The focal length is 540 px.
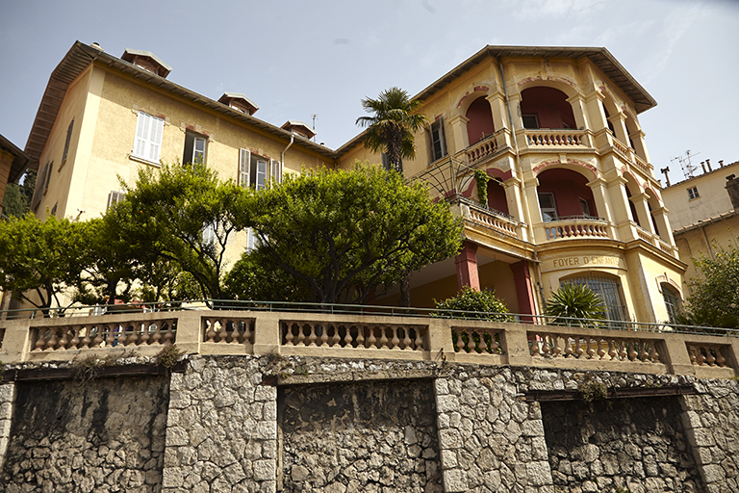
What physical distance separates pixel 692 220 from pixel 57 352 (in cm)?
3116

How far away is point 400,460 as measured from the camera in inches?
376

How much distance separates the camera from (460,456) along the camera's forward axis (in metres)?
9.55

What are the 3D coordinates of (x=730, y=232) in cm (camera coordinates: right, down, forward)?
(1520, -59, 2269)

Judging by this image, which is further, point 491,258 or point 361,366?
point 491,258

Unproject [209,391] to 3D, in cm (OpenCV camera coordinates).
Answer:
(-278, 251, 934)

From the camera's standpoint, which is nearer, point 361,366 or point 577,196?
point 361,366

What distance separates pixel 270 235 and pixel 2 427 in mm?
6731

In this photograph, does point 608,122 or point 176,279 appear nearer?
point 176,279

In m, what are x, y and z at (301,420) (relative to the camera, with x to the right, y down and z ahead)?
(-1.20, 3.08, 9.57)

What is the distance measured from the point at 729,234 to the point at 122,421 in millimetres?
25611

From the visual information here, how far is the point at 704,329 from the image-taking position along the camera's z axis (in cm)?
1407

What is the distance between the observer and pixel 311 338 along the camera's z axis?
10141 mm

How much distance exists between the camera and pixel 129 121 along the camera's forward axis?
19000 millimetres

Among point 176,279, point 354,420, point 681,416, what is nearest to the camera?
point 354,420

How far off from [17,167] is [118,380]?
616 inches

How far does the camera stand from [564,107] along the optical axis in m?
22.3

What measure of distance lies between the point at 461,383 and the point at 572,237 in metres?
9.91

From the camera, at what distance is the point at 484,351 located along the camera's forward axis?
10.8 metres

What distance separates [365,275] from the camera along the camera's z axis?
1495cm

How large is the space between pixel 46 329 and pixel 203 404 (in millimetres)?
3333

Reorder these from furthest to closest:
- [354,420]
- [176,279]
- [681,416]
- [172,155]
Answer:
[172,155] → [176,279] → [681,416] → [354,420]

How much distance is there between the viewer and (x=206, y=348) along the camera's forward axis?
9.69 m
